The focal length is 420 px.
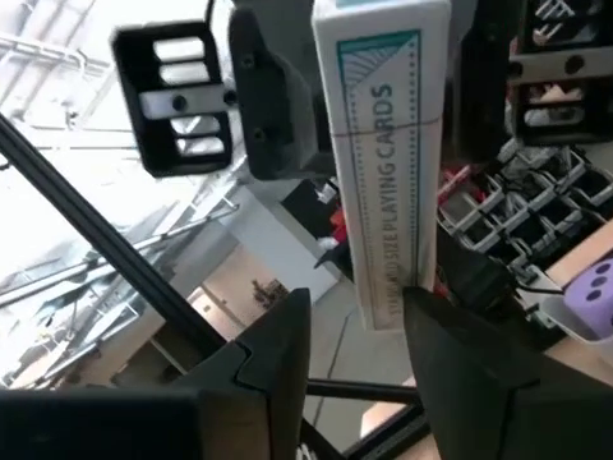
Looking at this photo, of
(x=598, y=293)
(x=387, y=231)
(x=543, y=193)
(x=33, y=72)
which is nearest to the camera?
(x=387, y=231)

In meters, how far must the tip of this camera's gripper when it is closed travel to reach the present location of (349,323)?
4.861

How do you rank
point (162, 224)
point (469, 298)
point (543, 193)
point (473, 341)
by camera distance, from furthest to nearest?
point (162, 224) > point (543, 193) > point (469, 298) > point (473, 341)

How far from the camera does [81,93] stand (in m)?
3.130

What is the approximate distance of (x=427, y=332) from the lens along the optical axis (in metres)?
0.088

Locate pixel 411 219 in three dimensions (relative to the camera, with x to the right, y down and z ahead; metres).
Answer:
(0.025, -0.003, 0.097)

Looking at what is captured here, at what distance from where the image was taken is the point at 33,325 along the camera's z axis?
3.823 meters

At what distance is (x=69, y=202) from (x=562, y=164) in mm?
2138

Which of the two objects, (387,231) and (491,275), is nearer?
(387,231)

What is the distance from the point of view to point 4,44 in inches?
94.78

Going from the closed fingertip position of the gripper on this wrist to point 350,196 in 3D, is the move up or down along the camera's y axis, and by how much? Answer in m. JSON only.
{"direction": "up", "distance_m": 0.027}

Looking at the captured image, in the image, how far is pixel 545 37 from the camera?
5.68 inches

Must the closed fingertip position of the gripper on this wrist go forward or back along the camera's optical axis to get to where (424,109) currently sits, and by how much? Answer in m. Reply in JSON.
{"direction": "back", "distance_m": 0.030}

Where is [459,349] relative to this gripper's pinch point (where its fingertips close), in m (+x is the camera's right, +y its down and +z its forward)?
(0.014, 0.002, -0.036)

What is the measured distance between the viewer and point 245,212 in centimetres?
529.6

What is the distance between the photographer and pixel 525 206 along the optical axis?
204.6 centimetres

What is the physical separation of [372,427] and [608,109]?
720 mm

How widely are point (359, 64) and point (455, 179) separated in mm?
2210

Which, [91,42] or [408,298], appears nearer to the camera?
[408,298]

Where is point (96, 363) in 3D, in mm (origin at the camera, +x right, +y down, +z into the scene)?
(-2263, 1441, 4479)

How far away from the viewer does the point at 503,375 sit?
0.061m

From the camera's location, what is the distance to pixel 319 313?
18.651 feet

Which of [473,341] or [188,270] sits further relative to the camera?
[188,270]

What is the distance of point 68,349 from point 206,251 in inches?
68.07

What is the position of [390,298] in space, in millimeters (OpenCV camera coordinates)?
(23, 19, 114)

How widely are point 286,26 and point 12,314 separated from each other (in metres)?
4.477

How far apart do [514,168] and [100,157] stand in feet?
11.125
